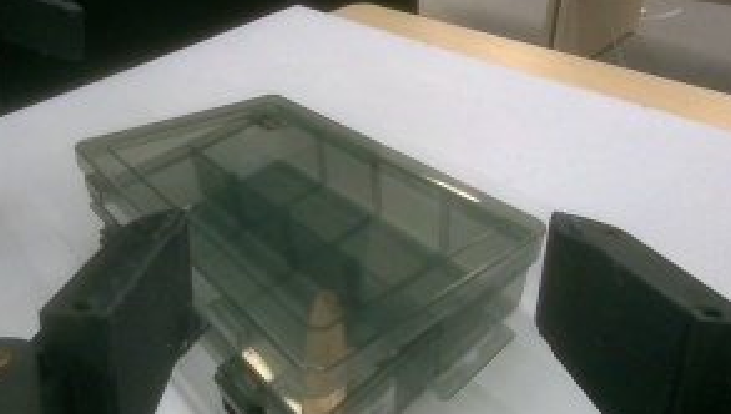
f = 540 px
What's the camera's distance to the spot at (455, 290)? Roughly is fine. -> 202 mm
Say the depth of the spot at (555, 412). Roughly is fine. -> 222 mm
Measure how far the spot at (457, 8) and the spot at (210, 148) are from each other. Roughly is fine. -> 2158 mm
Range to the spot at (140, 395)? Roughly is fine. -> 72 mm
How much distance lies between the spot at (555, 412) and the spot at (180, 233), point to point? Roughly is fine. -> 188 mm
